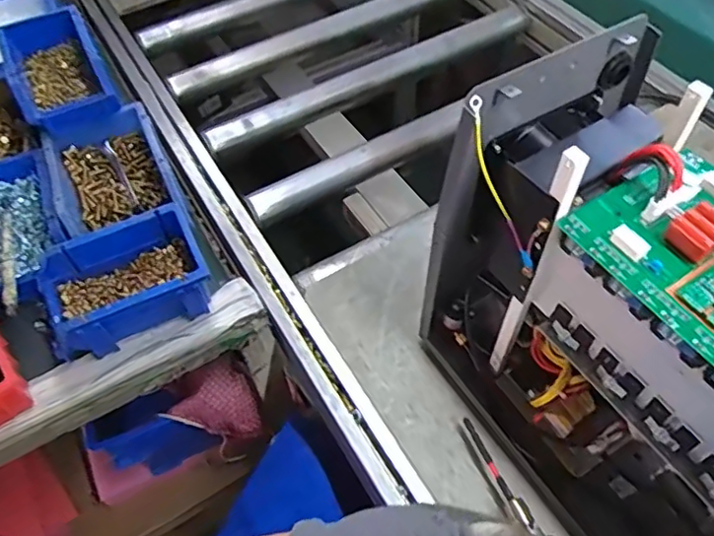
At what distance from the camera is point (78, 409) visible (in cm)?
57.0

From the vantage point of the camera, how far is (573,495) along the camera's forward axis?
0.533 m

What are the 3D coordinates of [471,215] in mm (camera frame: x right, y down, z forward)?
(99, -46, 509)

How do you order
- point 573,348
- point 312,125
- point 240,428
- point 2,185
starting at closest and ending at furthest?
1. point 573,348
2. point 2,185
3. point 240,428
4. point 312,125

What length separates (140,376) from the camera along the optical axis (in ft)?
1.933

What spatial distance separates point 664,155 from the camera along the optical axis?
15.01 inches

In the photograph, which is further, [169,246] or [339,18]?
[339,18]

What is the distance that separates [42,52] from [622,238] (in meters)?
0.723

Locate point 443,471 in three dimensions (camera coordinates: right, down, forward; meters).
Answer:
(0.079, 0.187, 0.541)

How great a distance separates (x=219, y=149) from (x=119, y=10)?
1.292 ft

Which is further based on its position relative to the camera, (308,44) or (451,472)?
(308,44)

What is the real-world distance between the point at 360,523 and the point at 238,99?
43.10 inches

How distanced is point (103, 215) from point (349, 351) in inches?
12.73

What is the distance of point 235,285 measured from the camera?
0.636m

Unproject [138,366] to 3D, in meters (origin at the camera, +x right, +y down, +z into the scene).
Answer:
(-0.217, 0.097, 0.586)

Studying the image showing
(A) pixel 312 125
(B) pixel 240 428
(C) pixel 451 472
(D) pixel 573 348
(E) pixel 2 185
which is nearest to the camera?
(D) pixel 573 348

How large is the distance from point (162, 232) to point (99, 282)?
0.085 meters

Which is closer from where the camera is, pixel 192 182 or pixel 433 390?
pixel 433 390

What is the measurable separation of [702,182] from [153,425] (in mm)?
645

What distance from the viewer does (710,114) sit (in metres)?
0.795

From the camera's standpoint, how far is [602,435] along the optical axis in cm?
51.5

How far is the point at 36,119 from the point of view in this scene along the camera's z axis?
67.3 cm

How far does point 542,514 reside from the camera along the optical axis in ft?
1.656
